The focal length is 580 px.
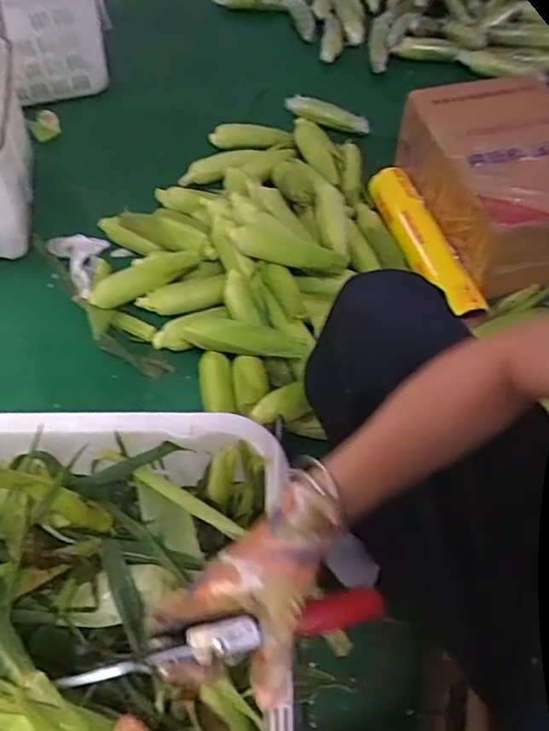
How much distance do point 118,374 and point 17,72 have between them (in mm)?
970

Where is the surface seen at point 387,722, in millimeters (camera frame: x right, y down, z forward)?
(146, 462, 748)

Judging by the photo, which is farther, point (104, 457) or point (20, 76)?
point (20, 76)

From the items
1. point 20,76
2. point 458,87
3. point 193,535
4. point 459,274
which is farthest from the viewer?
point 20,76

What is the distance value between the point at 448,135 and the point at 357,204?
0.248m

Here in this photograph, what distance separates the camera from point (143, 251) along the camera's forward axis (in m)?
1.242

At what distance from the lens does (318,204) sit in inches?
48.14

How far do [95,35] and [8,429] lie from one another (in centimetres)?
129.6

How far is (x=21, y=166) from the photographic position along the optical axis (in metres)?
1.232

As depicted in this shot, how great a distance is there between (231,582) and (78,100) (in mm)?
1639

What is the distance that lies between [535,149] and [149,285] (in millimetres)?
790

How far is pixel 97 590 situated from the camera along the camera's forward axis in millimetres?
542

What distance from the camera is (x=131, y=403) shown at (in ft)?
3.432

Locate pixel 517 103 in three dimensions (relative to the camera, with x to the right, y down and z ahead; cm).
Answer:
(49.4, -53.3, 117.4)

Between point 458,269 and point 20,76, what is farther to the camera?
point 20,76

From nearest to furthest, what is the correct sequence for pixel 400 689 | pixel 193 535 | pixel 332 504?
1. pixel 332 504
2. pixel 193 535
3. pixel 400 689

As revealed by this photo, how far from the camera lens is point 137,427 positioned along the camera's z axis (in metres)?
0.590

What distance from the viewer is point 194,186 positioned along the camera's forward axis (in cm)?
135.0

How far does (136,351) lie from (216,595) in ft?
2.526

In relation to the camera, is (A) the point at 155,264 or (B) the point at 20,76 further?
(B) the point at 20,76

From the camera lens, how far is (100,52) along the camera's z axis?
61.40 inches

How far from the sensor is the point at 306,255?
3.559 feet

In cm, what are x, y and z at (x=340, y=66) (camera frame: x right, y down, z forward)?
(18.9, -85.4, 165.1)
